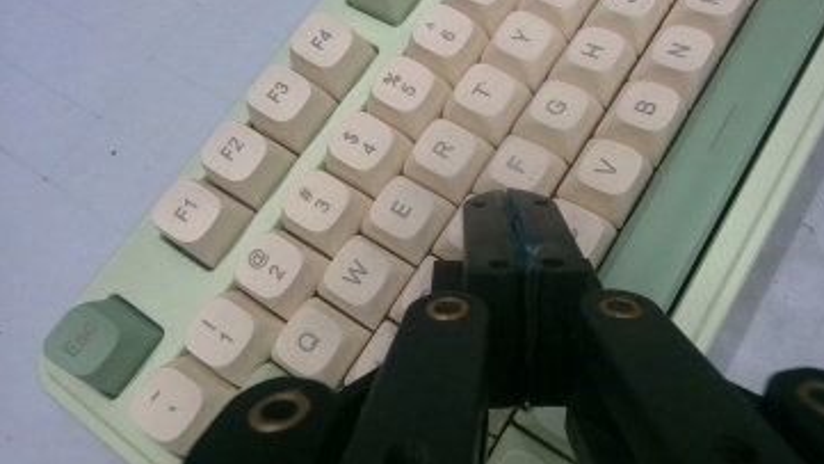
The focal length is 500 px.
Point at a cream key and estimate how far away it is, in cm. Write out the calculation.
Location: (437, 152)
Opposite edges: (417, 141), (476, 176)
Size in the image = sqrt((476 - 417)^2 + (176 - 141)^2) = 69 px
True size ≈ 1.7 cm
Depth = focal length * true size / size in the image = 500 * 1.7 / 69 = 12.3 cm
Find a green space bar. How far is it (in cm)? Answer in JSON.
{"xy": [726, 117], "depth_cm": 11.7}
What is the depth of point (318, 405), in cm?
6.3
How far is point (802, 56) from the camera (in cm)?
12.6
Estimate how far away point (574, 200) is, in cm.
11.7
